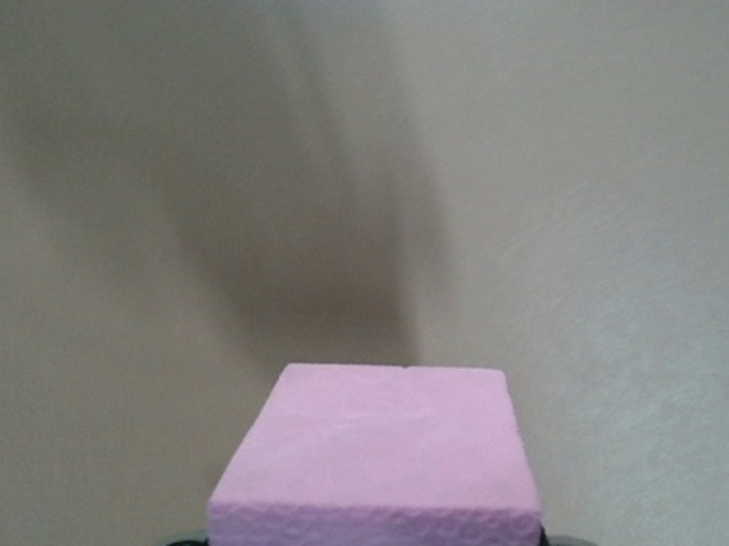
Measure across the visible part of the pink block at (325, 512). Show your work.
Physical span: about 6.1 cm
Endpoints: (209, 512), (539, 512)
Span in pixels = 539 - 209 = 330 px
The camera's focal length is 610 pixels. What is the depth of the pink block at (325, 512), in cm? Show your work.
Distance = focal length * physical span / span in pixels = 610 * 6.1 / 330 = 11.3 cm
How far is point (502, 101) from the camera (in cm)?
22.1
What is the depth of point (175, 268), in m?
0.24
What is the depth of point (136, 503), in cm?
26.5
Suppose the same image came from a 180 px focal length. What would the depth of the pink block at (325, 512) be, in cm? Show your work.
Distance = focal length * physical span / span in pixels = 180 * 6.1 / 330 = 3.3 cm
